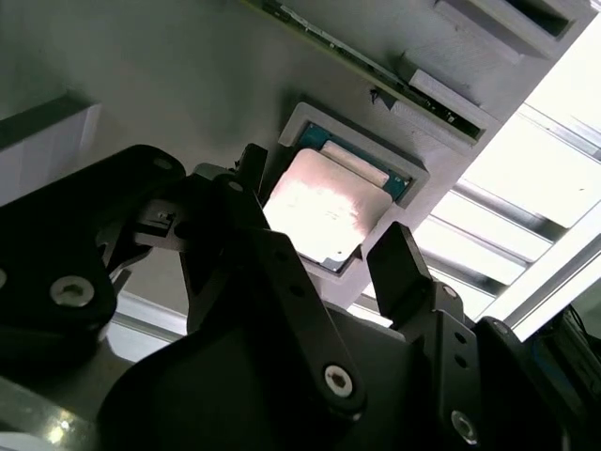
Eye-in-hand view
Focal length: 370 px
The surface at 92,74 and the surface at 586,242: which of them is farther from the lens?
the surface at 586,242
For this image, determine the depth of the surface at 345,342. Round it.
roughly 8 cm
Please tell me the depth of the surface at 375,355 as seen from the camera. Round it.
roughly 8 cm
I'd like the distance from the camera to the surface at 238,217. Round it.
roughly 10 cm
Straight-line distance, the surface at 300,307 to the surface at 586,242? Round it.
roughly 17 cm
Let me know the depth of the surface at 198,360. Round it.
roughly 6 cm
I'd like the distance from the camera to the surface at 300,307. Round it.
roughly 8 cm
